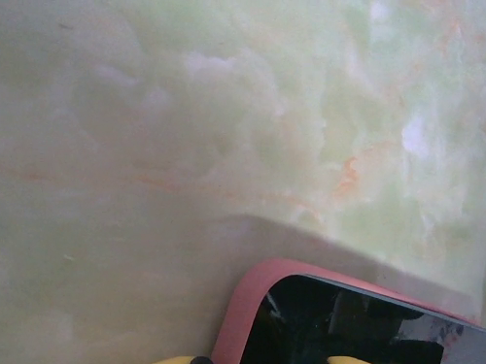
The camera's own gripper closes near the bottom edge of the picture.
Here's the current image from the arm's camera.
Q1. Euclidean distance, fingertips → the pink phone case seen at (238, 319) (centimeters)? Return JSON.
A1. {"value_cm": 1.0}

